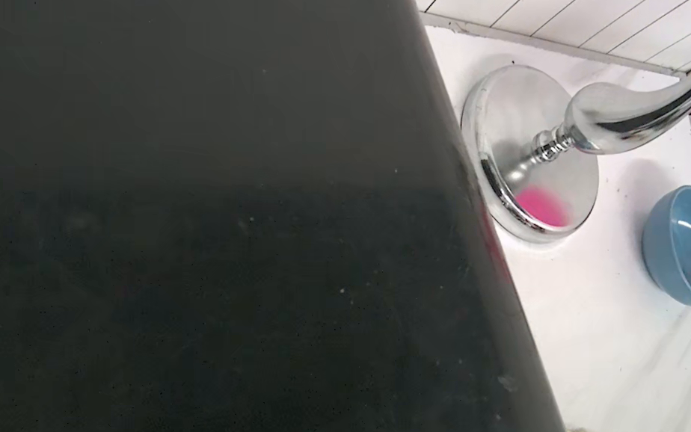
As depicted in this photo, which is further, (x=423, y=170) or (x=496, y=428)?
(x=423, y=170)

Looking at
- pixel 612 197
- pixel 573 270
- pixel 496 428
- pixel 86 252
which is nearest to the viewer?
pixel 86 252

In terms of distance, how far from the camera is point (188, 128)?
4.88 inches

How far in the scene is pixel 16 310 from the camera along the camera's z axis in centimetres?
9.8

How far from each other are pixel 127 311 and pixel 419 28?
12.2 cm

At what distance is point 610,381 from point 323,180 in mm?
416

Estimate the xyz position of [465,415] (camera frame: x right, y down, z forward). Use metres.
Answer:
(0.031, 0.048, 0.124)

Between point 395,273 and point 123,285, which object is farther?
point 395,273

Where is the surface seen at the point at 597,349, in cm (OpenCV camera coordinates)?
(23.3, 11.5, 43.4)

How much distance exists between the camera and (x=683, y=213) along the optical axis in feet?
1.680

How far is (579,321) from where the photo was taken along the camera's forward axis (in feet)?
1.414

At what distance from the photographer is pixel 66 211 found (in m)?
0.107

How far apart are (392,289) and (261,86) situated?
60 mm

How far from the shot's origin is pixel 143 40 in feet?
0.415

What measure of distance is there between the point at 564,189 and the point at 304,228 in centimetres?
38.3

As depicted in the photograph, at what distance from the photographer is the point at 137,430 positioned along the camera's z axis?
0.096 meters

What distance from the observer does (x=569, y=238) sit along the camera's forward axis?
1.489 feet

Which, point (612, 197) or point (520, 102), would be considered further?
point (612, 197)

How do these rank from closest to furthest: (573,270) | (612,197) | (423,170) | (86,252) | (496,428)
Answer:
(86,252) < (496,428) < (423,170) < (573,270) < (612,197)

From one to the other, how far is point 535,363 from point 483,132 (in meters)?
0.304

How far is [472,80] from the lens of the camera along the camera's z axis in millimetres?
452

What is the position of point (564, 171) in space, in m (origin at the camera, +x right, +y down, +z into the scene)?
(0.204, -0.038, 0.450)

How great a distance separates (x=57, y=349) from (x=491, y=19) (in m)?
0.477
